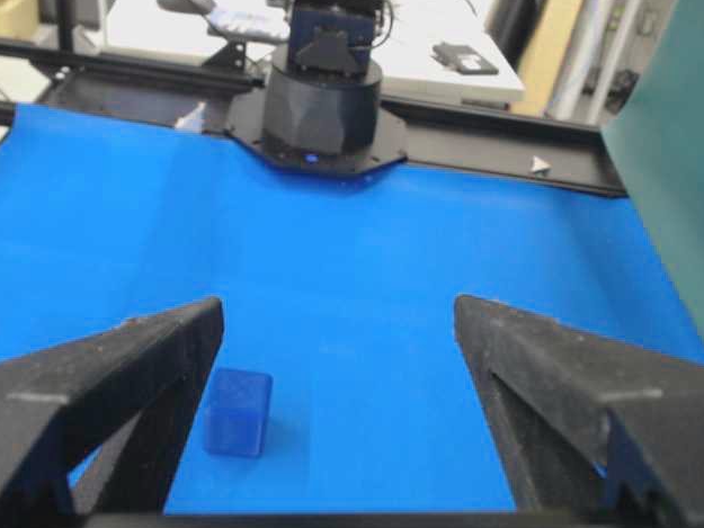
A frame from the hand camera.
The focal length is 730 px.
Is the camera more than 40 centimeters away from the point at [676, 313]?
A: Yes
B: No
A
How far away does the block at [237, 413] sit from the point where this was shot?
A: 88.3 centimeters
B: 43.8 centimeters
C: 178.0 centimeters
B
Estimate the real-world distance between the block at [237, 413] and the point at [272, 211].
A: 17.8 centimeters
B: 48.5 centimeters
C: 29.4 centimeters
D: 80.2 centimeters
C
how far is the point at [61, 445] from the point at [338, 144] in real life
A: 69.9 centimeters
B: 41.4 centimeters
A
What depth does the camera see the point at [272, 211] at?
A: 47.8 centimeters
B: 101.3 centimeters
C: 69.6 centimeters
C
Would you say the point at [141, 421] or the point at [61, 445] is farther from the camera?
A: the point at [61, 445]
B: the point at [141, 421]
B
Out of the point at [338, 144] and the point at [30, 322], which is closer in?
A: the point at [30, 322]
B: the point at [338, 144]
A
At what distance from the camera does the point at [266, 341] appear?
A: 119.8 centimeters
B: 26.0 centimeters
C: 55.8 centimeters
C
